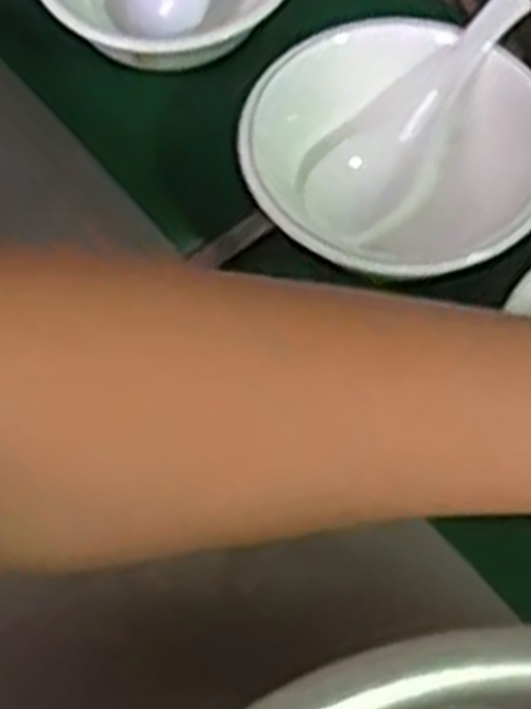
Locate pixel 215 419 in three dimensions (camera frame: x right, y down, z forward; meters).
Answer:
(-0.011, 0.014, 0.284)

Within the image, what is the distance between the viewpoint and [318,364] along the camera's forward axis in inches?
11.51

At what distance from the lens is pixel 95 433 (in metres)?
0.276

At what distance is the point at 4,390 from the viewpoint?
267 millimetres

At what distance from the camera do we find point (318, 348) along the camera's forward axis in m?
0.293

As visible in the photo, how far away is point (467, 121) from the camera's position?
50.8cm

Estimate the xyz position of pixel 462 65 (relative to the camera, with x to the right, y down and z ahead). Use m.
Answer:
(0.075, -0.110, 0.509)

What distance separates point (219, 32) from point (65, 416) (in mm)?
298

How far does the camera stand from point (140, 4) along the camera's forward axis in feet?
1.804

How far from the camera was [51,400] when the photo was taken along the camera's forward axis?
0.270 metres

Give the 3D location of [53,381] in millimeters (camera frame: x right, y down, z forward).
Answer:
(-43, 5, 270)

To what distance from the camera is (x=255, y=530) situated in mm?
299

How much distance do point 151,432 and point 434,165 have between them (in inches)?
10.22

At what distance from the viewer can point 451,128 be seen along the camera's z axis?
1.670ft
